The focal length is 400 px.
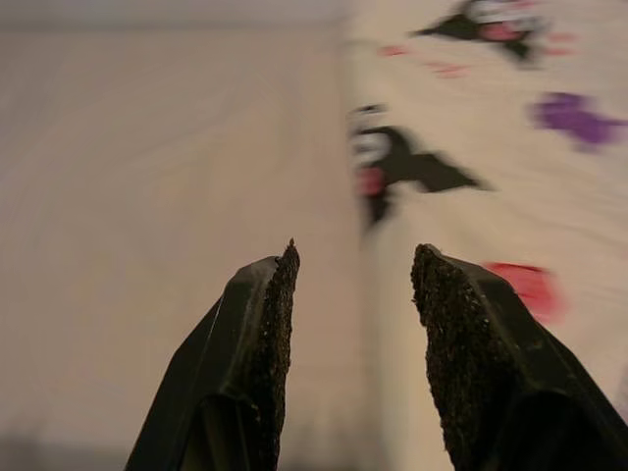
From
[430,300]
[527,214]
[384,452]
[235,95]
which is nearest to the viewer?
[430,300]

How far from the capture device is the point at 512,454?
0.207ft

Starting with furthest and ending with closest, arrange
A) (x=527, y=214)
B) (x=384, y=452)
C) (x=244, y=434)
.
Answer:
(x=527, y=214) → (x=384, y=452) → (x=244, y=434)

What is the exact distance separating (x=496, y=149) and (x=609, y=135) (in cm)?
14.2

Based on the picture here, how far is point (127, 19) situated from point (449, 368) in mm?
1090

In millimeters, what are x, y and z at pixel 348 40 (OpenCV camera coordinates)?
(66, -365, 756)

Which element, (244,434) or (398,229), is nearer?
(244,434)

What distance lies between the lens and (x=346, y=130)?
1.988 feet

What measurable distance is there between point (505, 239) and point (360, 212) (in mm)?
168

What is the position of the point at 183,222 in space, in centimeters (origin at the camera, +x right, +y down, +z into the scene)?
(-16.7, -1.4, 51.2)

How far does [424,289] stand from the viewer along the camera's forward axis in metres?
0.104

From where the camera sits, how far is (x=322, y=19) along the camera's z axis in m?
0.868

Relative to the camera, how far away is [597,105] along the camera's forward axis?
0.523 m

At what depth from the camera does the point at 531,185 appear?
0.438 meters

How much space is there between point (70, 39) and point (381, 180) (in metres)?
0.850

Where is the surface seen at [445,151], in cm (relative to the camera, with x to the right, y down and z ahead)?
(15.8, -9.8, 48.0)

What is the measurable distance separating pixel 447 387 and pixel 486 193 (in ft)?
1.282

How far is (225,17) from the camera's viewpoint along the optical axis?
35.16 inches

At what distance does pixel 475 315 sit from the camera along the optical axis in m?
0.071

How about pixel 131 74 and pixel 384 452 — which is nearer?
pixel 384 452

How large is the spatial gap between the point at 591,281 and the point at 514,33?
1.588 ft

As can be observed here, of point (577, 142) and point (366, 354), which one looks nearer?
point (366, 354)

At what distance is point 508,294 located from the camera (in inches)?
2.92
